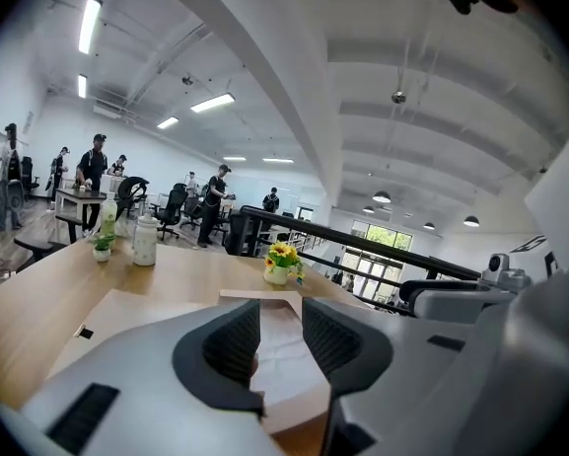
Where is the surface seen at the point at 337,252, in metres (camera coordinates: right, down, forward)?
(2.512, 1.140, 6.769)

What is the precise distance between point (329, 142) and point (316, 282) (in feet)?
10.330

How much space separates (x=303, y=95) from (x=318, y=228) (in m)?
1.573

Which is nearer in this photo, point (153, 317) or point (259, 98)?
point (153, 317)

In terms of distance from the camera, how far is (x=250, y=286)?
0.517 meters

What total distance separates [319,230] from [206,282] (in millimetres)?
795

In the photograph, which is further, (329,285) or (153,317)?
(329,285)

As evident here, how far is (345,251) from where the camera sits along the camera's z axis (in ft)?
22.200

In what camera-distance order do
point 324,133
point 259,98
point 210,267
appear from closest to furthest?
point 210,267
point 324,133
point 259,98

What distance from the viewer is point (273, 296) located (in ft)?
1.273

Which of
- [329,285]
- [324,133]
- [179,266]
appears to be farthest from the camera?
[324,133]

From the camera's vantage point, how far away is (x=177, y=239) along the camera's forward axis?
2.662 m

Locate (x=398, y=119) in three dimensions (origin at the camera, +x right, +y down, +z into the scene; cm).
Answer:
(250.8, -235.7, 236.2)

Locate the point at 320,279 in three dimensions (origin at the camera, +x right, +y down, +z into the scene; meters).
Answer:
(0.195, 0.276, 0.758)

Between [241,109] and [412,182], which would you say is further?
[412,182]

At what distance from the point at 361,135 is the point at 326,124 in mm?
1812

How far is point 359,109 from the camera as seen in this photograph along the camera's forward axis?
2.583m

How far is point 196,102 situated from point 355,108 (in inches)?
157.88

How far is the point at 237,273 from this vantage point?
586 mm

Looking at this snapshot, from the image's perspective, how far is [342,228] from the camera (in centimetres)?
562.6

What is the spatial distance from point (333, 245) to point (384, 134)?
493.5 centimetres

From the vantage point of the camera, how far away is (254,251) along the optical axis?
1.356 m

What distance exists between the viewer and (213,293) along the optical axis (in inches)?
15.93
